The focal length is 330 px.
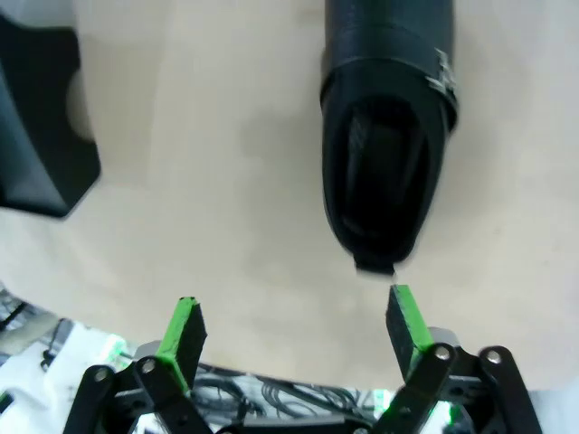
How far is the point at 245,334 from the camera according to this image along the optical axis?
40.9 centimetres

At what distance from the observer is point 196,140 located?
0.28 metres

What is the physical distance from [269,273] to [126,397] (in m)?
0.26

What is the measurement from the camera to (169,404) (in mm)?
76

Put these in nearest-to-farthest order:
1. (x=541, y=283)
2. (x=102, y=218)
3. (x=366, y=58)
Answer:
(x=366, y=58)
(x=541, y=283)
(x=102, y=218)

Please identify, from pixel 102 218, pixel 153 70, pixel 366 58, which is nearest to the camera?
pixel 366 58

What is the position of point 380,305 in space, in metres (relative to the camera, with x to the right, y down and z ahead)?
(0.096, 0.085, 0.336)

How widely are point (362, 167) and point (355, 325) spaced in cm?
24.3

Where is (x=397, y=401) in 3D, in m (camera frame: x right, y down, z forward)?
(0.027, 0.045, 0.072)

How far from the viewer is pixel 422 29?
0.468 feet

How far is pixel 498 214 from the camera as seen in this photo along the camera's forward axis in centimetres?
25.5

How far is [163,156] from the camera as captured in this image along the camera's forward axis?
11.46 inches

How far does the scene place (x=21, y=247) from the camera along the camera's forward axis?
0.44 meters

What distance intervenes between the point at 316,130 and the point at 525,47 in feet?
0.61

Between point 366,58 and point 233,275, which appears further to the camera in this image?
point 233,275

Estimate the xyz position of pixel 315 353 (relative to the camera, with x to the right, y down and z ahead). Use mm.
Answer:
(31, 165, 402)

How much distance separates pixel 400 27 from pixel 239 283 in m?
0.30

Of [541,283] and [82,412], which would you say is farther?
[541,283]

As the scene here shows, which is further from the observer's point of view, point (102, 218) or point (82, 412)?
point (102, 218)

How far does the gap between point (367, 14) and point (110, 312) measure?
0.52 m

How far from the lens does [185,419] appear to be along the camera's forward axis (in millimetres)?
72

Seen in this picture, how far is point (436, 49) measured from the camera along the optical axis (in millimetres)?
146

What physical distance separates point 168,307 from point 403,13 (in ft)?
1.37
